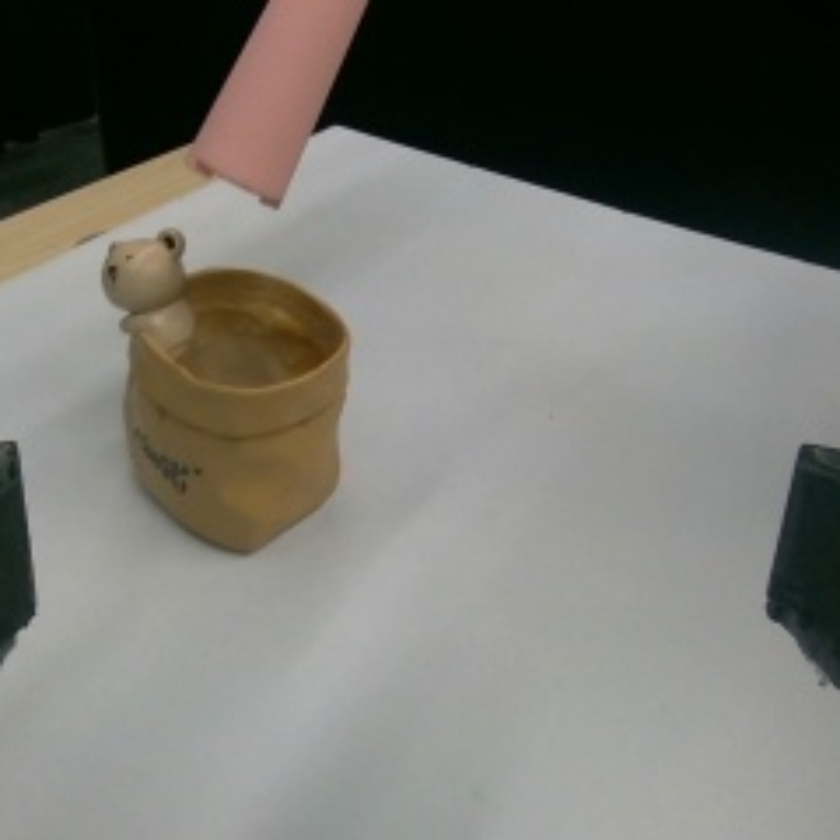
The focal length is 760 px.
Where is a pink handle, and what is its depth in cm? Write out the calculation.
Location: (274, 96)
Endpoints: (236, 68), (320, 104)
Size in pixels = √((320 − 236)² + (104 − 68)²) = 91 px
Physical size ≈ 2.4 cm
Distance from the camera = focal length × physical size / size in pixels = 760 × 2.4 / 91 = 20.0 cm
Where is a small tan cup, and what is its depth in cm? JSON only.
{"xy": [236, 393], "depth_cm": 23.6}
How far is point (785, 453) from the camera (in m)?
0.357
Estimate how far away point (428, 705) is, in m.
0.243
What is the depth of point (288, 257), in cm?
46.4
